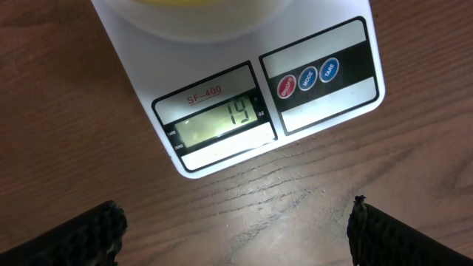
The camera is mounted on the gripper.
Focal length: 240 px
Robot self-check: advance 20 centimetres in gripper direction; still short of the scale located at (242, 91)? No.
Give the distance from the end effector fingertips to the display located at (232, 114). Approximately 7.7 centimetres.
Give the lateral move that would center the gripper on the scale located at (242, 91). Right 0.3 centimetres.
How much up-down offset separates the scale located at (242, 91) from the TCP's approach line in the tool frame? Up 2.9 centimetres.
